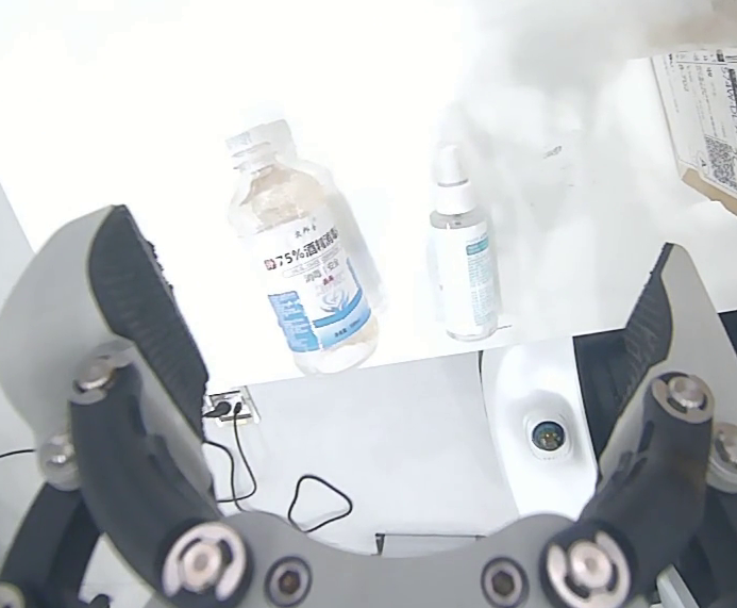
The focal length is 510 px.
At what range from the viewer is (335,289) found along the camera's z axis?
35.3 cm

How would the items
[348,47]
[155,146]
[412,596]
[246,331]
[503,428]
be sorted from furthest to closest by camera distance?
[503,428], [246,331], [155,146], [348,47], [412,596]

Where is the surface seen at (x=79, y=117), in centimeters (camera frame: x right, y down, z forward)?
(-22.0, -14.0, 37.6)

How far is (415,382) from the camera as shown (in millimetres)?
1204

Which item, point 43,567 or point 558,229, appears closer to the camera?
point 43,567

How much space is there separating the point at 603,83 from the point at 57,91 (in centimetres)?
39.4

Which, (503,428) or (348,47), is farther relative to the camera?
(503,428)

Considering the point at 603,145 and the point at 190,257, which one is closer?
the point at 603,145

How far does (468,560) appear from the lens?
67 mm

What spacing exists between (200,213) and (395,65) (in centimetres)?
19.0

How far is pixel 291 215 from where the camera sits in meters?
0.333

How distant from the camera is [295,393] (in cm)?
126.0

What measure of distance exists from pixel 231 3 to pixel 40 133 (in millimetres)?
189

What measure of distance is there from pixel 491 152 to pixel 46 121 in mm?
340

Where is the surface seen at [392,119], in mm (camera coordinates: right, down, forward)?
(17, -127, 340)

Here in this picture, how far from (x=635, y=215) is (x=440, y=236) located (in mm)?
143

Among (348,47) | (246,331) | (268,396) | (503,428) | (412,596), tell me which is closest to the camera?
(412,596)

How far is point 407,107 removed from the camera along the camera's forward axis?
0.334 m

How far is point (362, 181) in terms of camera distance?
14.42 inches

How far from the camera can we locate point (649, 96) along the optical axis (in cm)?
30.4

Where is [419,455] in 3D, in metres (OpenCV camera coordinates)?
(0.125, 0.360, 1.282)

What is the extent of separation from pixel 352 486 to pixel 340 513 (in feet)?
0.315

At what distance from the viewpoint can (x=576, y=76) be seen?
0.307 meters
